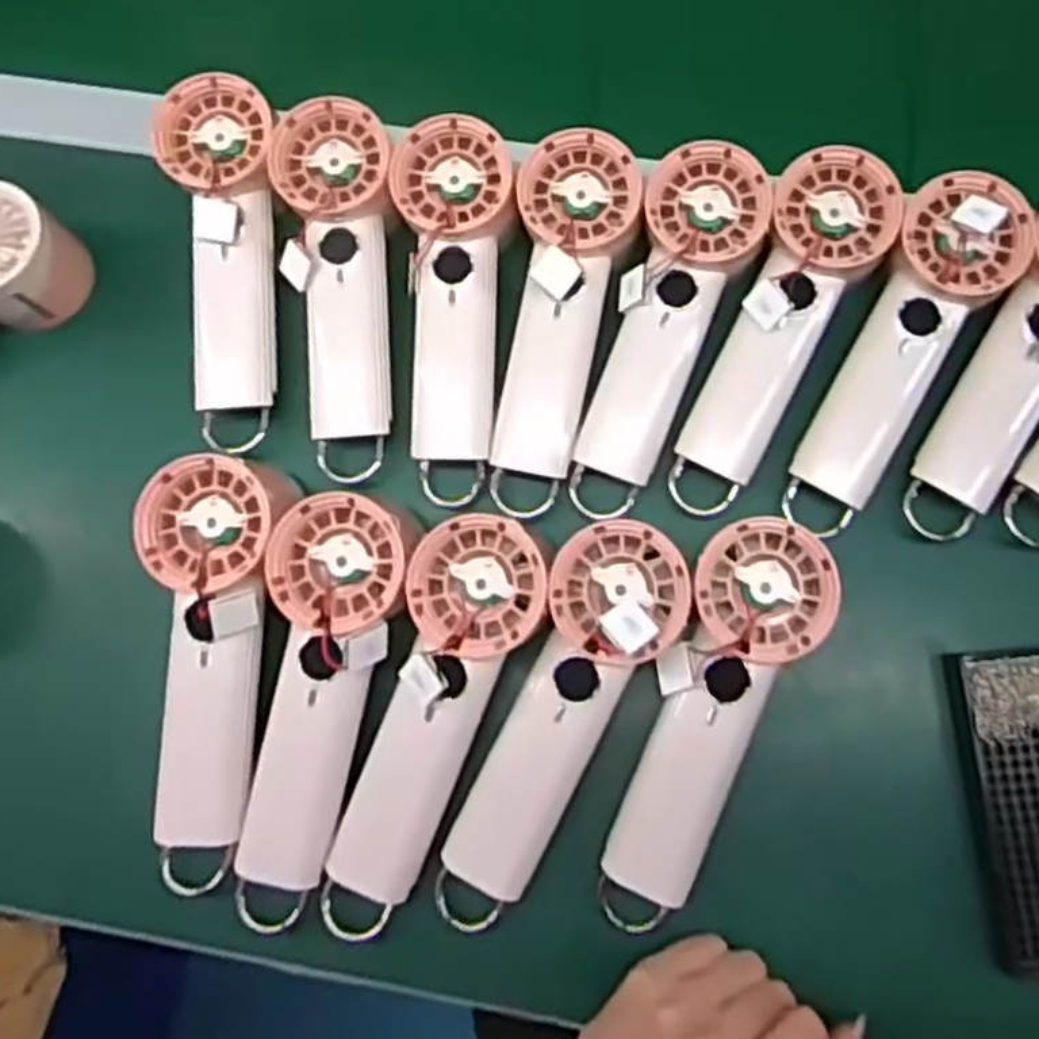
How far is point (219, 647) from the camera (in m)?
0.438
